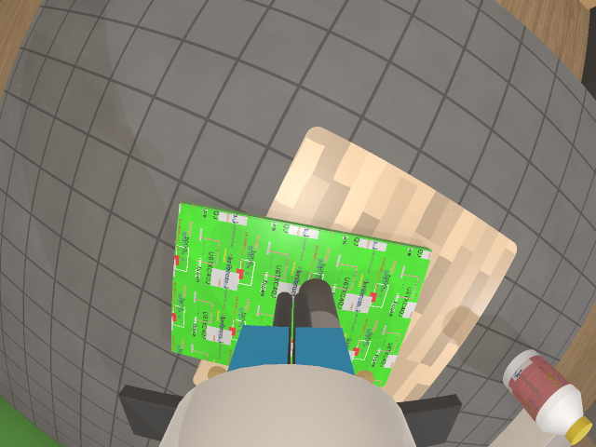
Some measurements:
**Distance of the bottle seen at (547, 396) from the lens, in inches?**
8.0

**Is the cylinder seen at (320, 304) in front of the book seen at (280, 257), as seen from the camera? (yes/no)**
Yes.

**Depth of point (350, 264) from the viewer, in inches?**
9.6

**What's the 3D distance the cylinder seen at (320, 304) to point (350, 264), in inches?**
2.2

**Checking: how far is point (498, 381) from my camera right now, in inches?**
11.2

